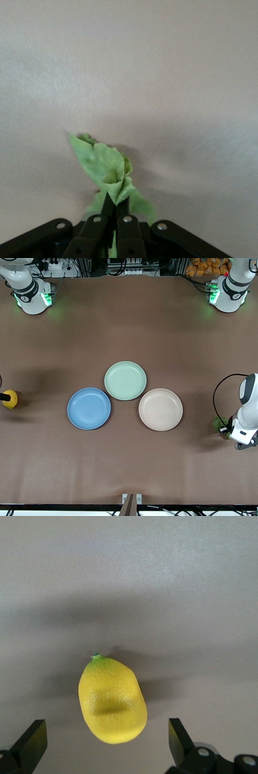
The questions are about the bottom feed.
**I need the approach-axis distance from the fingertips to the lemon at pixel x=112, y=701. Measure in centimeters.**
1.8 cm

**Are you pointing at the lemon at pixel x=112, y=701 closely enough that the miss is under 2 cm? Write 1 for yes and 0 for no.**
1

